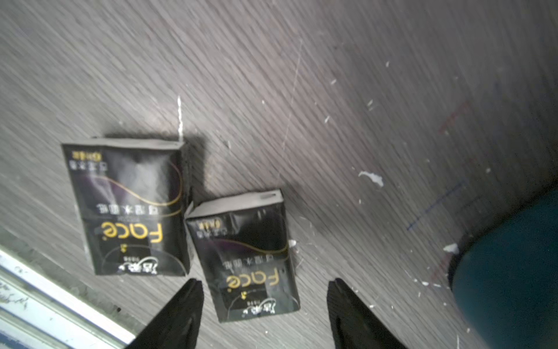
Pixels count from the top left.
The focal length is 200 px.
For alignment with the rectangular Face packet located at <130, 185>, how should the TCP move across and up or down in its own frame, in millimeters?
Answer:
The alignment correction needed for the rectangular Face packet located at <130, 185> in the gripper's frame is 59 mm to the left and 47 mm up.
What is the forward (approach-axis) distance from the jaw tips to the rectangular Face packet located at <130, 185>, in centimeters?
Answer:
The gripper's remaining advance to be level with the rectangular Face packet located at <130, 185> is 0.9 cm.
